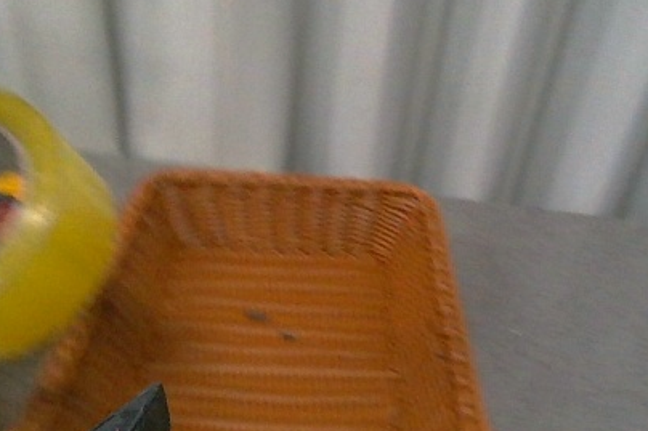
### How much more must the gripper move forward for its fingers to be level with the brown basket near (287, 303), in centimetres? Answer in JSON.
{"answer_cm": 33.4}

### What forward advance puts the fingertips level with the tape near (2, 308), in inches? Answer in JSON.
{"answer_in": 4.9}

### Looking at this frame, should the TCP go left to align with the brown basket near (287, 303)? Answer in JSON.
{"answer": true}

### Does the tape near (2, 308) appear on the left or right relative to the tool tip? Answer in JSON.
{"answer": "left"}

